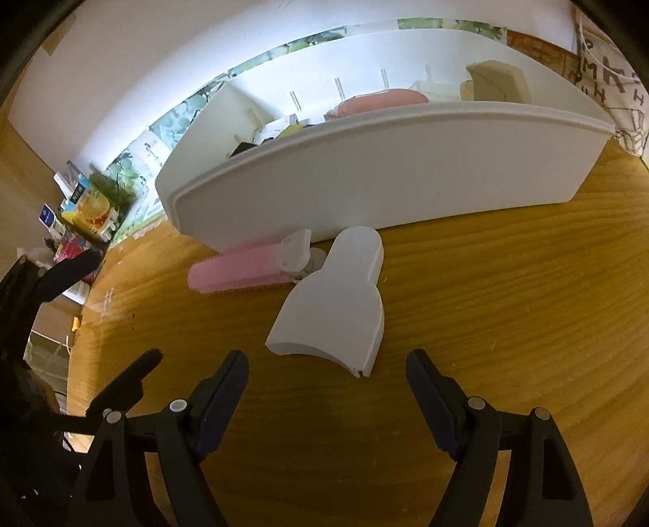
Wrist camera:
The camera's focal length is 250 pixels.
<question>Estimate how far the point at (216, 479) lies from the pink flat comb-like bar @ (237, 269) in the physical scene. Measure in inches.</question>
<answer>Roughly 6 inches.</answer>
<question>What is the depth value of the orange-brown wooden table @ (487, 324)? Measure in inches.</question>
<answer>Roughly 5 inches.</answer>
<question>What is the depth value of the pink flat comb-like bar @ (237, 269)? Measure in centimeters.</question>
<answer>Roughly 15 centimeters.</answer>
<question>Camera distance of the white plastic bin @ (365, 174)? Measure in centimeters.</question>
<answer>Roughly 11 centimeters.</answer>
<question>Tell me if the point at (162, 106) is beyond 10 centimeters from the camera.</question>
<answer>Yes.</answer>
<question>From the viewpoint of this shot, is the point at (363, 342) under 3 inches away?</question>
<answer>No.</answer>
